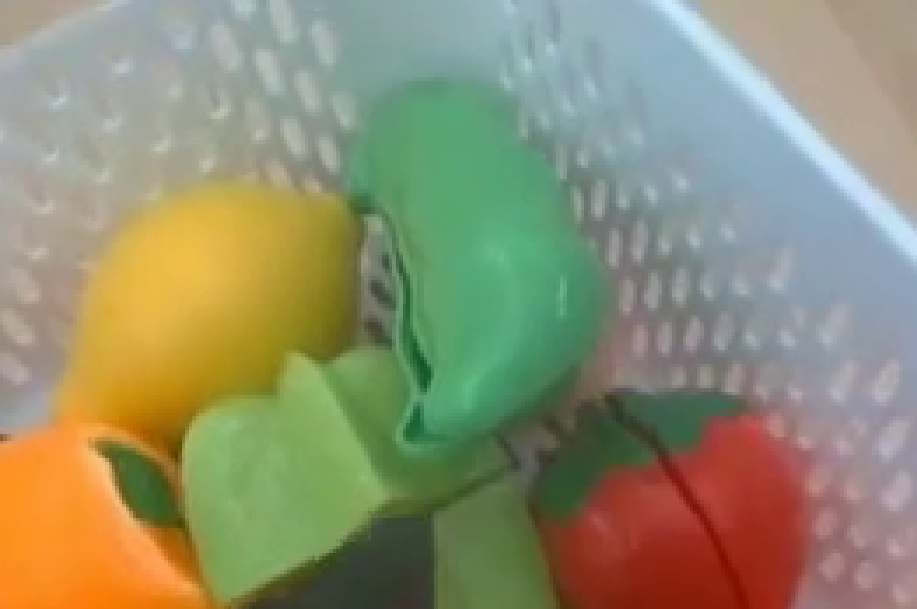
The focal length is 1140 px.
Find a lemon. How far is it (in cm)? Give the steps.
Position in the image: (218, 295)
Endpoints: (81, 296), (350, 339)
Size in pixels = sqrt((350 - 81)**2 + (339 - 296)**2) = 272 px
Physical size ~ 4.4 cm
Distance from the camera = focal length * physical size / size in pixels = 1140 * 4.4 / 272 = 18.4 cm
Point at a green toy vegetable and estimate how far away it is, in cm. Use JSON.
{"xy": [498, 271], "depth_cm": 16.4}
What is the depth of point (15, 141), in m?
0.176
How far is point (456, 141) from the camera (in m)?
0.180
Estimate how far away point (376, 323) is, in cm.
19.7
